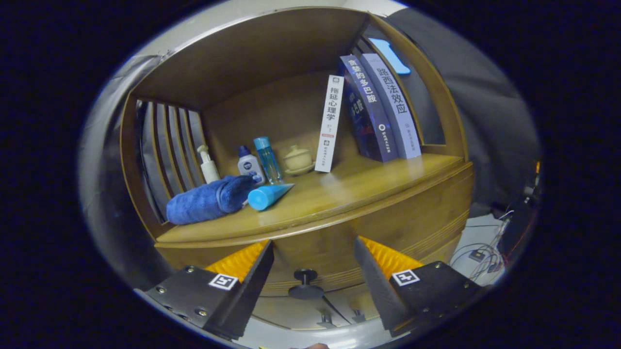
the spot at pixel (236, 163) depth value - 48 centimeters
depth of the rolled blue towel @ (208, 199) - 21 centimeters
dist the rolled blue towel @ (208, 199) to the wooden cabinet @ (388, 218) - 25 centimeters
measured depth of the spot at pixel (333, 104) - 29 centimeters
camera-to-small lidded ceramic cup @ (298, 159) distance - 38 centimeters
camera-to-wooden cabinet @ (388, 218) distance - 14 centimeters
